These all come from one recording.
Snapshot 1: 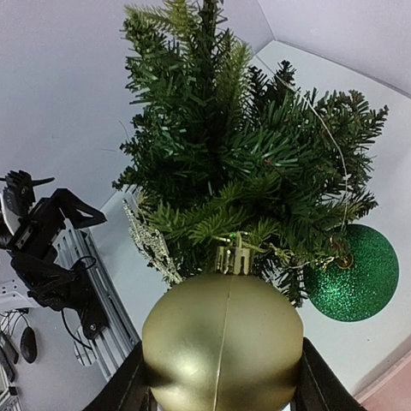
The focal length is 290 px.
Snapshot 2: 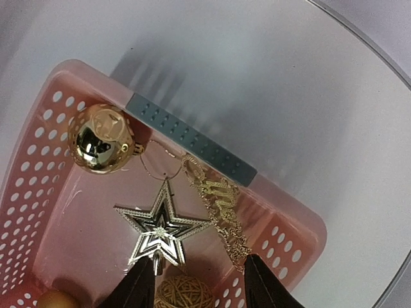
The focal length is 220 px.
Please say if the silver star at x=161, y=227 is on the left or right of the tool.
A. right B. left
B.
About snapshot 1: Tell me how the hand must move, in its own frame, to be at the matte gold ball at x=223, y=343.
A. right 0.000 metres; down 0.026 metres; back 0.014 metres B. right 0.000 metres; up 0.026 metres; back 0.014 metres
B.
